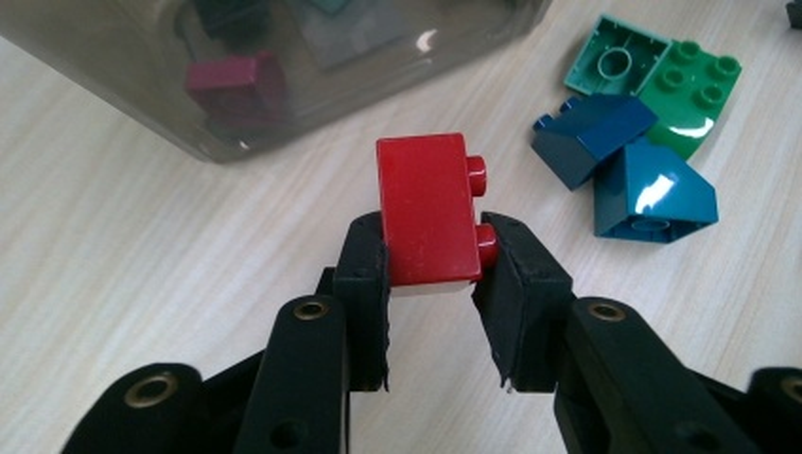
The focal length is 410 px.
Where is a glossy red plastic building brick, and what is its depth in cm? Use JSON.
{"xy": [432, 178], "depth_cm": 9.3}
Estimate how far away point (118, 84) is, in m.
0.13
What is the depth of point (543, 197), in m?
0.19
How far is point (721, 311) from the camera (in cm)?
16.7
